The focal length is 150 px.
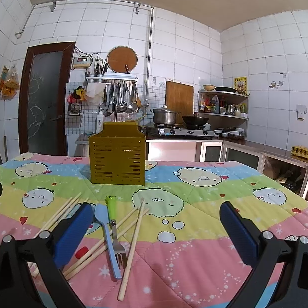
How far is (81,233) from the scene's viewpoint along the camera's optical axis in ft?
0.275

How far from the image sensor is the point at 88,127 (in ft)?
5.306

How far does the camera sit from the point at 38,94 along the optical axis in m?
1.305

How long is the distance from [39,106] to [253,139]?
108.21 inches

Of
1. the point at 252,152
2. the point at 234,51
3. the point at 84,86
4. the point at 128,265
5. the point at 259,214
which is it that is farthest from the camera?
the point at 234,51

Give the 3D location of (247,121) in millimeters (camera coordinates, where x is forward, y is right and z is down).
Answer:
(1864, 1337, -469)

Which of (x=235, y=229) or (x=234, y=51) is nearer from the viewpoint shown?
(x=235, y=229)

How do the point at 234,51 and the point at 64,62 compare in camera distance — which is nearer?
the point at 64,62

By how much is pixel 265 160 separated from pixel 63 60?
2381mm

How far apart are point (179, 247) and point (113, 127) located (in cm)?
37.3

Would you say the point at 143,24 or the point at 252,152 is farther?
the point at 143,24

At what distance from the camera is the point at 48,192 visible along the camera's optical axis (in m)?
0.313

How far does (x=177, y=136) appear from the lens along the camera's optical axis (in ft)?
4.963

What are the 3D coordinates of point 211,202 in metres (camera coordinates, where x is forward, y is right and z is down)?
(0.316, 0.128, 0.107)

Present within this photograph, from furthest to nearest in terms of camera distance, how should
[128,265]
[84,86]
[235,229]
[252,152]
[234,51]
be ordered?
[234,51]
[84,86]
[252,152]
[128,265]
[235,229]

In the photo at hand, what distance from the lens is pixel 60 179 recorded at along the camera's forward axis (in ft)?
1.277

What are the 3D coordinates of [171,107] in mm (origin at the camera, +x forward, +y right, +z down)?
(1926, 225, -606)

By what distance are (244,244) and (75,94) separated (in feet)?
5.329

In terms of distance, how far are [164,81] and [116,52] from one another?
0.718 metres

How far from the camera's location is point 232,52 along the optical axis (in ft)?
6.200

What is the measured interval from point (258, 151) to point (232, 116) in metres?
0.763

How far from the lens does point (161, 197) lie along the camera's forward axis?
342 millimetres

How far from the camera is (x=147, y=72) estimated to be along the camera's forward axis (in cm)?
170.2
